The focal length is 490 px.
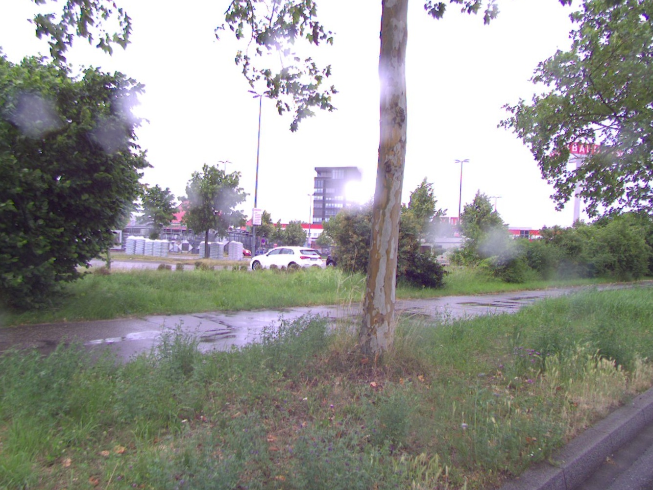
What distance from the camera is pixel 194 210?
3636cm

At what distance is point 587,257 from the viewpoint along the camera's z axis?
31.9 m

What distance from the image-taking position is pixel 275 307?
38.7 feet

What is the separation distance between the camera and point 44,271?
8.17 metres

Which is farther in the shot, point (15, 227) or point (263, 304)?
point (263, 304)

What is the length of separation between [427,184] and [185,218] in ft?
56.8

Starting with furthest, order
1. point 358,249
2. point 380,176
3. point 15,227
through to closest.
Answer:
point 358,249
point 15,227
point 380,176

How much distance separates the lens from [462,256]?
25.3 m

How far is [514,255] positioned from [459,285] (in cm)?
595

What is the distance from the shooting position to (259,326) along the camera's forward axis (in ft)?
28.9

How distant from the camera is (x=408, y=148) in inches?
205

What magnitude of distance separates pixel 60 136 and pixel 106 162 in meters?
0.85

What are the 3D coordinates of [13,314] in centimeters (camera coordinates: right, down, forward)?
(-552, 118, 803)

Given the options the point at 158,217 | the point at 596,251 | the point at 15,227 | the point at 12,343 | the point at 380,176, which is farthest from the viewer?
the point at 158,217

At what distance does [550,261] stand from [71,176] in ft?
83.5

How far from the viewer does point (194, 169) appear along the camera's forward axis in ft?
122

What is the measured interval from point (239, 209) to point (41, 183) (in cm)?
3023

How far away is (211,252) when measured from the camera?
126ft

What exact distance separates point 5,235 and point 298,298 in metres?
7.14

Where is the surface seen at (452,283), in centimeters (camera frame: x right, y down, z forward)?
(503, 152, 2034)

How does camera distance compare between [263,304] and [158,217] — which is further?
[158,217]

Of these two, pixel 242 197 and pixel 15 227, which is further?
pixel 242 197

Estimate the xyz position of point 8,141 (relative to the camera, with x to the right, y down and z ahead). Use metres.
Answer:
(-5.51, -1.73, 7.91)
